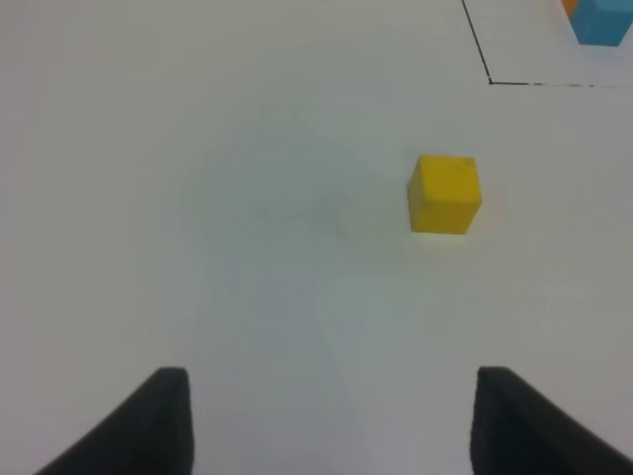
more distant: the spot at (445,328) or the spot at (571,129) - the spot at (571,129)
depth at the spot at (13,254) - 38 cm
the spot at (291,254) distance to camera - 40 cm
